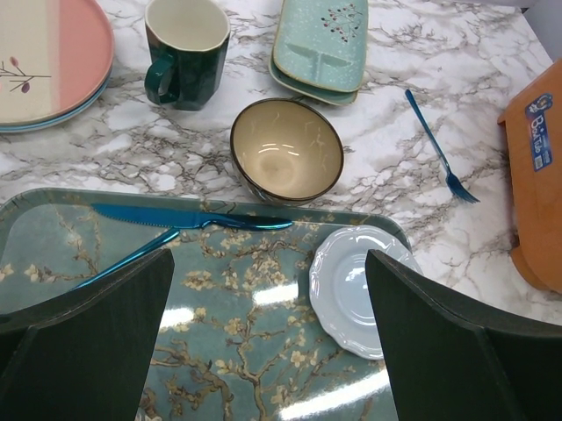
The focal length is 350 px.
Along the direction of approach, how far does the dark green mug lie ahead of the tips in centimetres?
About 28.5 centimeters.

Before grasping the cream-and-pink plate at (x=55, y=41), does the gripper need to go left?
Yes.

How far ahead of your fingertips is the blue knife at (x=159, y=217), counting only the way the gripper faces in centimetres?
About 15.4 centimeters.

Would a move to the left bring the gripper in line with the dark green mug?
Yes.

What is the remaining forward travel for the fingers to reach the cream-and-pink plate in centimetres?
About 32.5 centimeters.

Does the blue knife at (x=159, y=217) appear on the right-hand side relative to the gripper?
No.

